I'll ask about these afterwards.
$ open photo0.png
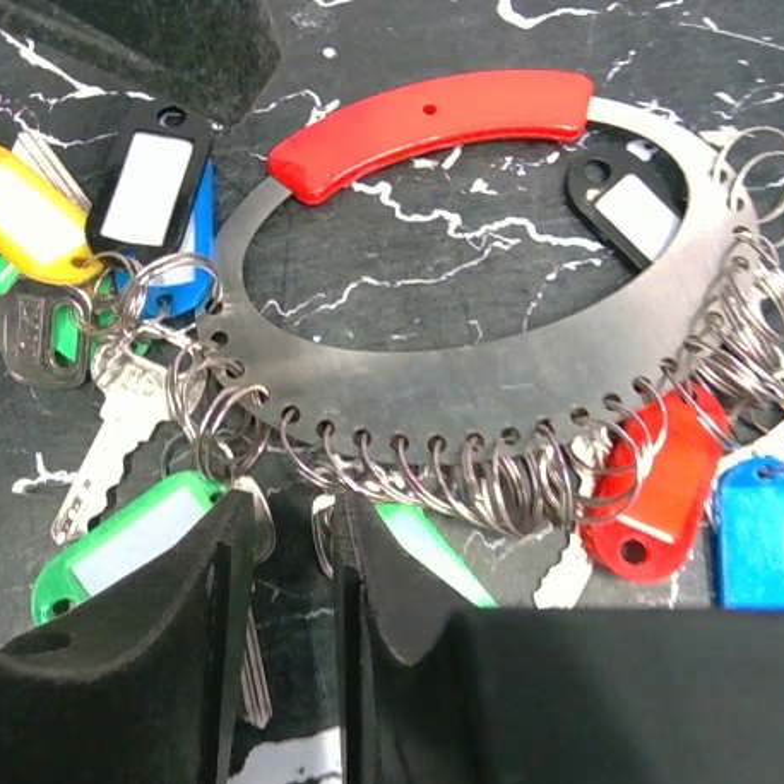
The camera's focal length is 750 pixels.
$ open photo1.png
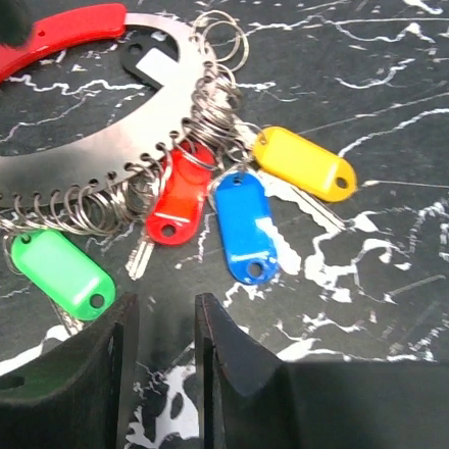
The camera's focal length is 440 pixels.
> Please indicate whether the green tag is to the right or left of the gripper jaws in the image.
left
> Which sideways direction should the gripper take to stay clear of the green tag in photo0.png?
right
